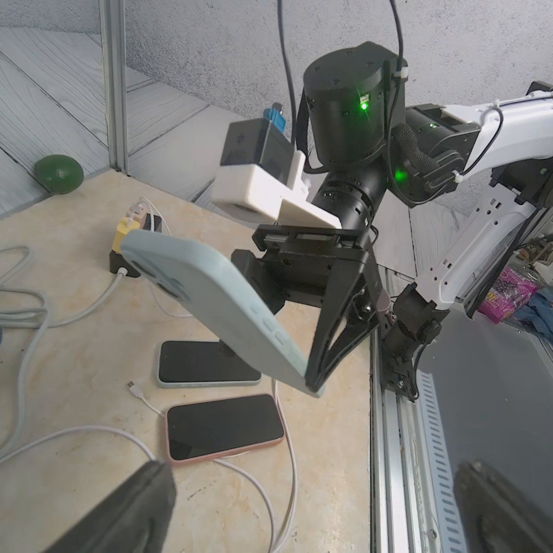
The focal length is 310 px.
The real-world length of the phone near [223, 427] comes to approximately 14.3 centimeters.
